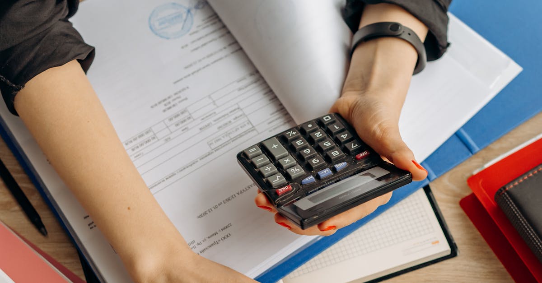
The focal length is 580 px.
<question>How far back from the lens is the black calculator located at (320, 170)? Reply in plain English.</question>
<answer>The z-distance from the camera to the black calculator located at (320, 170) is 48.2 cm.</answer>
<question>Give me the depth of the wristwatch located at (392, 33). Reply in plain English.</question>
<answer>Measured from the camera, the wristwatch located at (392, 33) is 56.0 cm away.</answer>
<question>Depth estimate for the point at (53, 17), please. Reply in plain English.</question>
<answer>In camera coordinates, the point at (53, 17) has a depth of 51.9 cm.</answer>
